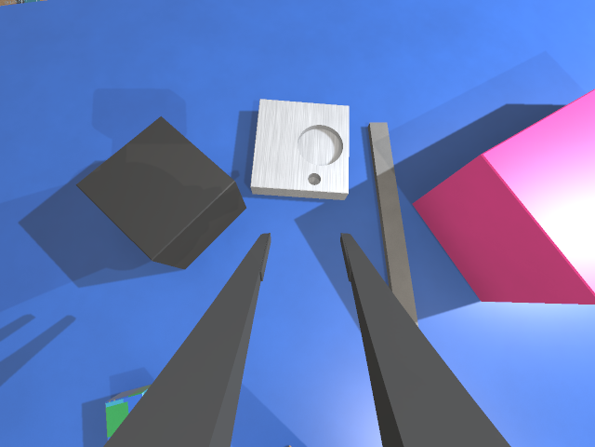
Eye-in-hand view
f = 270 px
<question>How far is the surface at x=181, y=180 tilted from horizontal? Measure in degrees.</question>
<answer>0°.</answer>
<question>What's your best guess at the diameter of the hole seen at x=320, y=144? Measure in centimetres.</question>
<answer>4.4cm.</answer>
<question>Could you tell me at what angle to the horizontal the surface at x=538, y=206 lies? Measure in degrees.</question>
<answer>0°.</answer>
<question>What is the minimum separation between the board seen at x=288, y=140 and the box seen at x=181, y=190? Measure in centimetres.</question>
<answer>1.4cm.</answer>
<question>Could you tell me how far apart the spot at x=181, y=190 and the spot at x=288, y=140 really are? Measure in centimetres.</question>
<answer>11.4cm.</answer>
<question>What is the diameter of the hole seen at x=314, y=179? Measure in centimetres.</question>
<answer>1.2cm.</answer>
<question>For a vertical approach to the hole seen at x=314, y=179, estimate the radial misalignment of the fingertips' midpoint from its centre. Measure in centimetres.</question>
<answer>8.3cm.</answer>
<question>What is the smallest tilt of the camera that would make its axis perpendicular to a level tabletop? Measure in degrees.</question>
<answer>15°.</answer>
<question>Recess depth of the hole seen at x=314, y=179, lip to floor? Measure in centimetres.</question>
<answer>0.9cm.</answer>
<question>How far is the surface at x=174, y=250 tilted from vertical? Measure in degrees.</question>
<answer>0°.</answer>
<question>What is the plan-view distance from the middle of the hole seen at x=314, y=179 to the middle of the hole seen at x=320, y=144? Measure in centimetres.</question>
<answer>3.6cm.</answer>
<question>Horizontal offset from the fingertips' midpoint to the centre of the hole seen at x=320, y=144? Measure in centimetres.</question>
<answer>11.9cm.</answer>
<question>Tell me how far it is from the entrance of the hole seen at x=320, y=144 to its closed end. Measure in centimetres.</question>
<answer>0.6cm.</answer>
